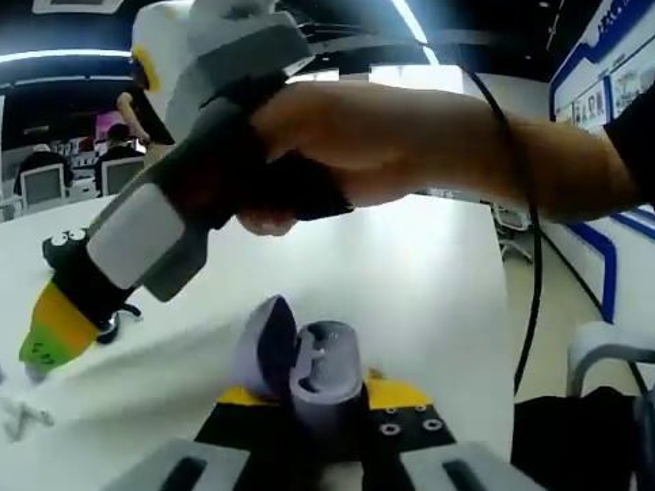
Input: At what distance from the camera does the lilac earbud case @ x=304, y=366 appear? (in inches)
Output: 3.4 inches
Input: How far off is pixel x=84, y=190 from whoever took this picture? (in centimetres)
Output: 205.7 centimetres
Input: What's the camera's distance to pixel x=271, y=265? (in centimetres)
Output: 26.6 centimetres
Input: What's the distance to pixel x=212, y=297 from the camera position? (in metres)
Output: 0.199 metres
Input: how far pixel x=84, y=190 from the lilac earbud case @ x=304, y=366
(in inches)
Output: 125.0 inches
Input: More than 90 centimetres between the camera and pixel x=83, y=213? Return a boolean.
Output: False
